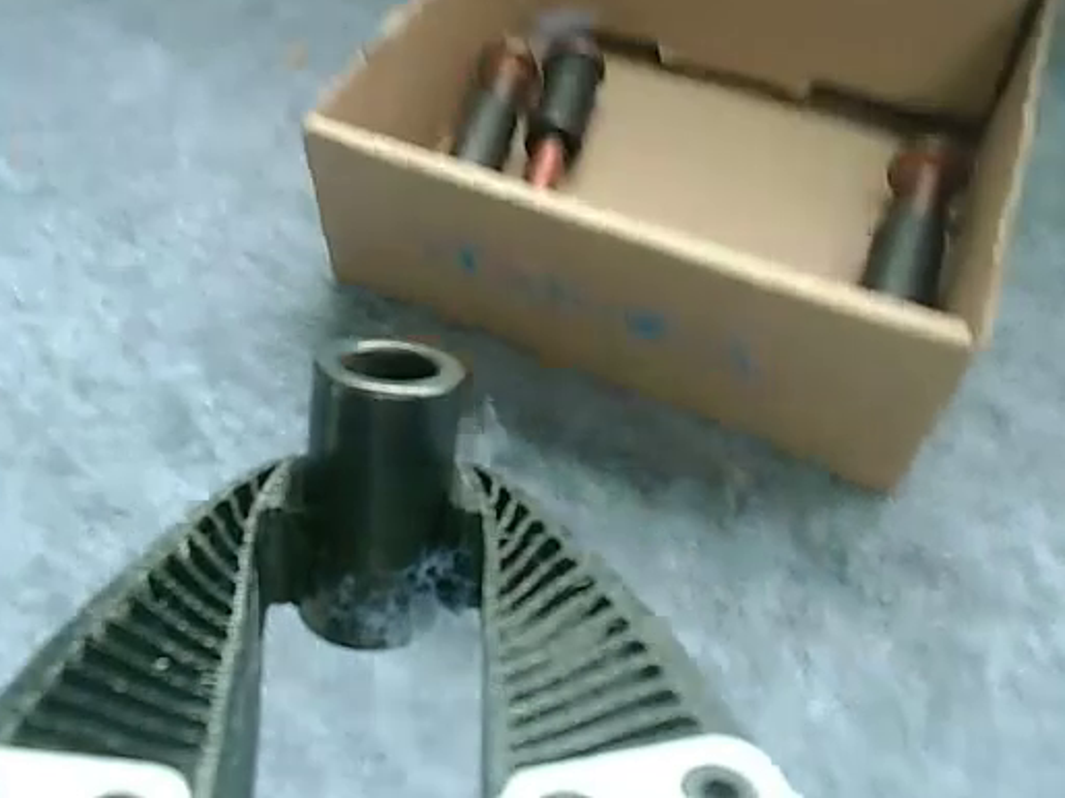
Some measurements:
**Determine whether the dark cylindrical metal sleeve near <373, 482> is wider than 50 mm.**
No.

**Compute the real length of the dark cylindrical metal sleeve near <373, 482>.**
37 mm.

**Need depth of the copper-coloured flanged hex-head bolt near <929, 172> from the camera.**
254 mm.

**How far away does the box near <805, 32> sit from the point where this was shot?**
288 mm.

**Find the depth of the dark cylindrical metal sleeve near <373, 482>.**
106 mm.

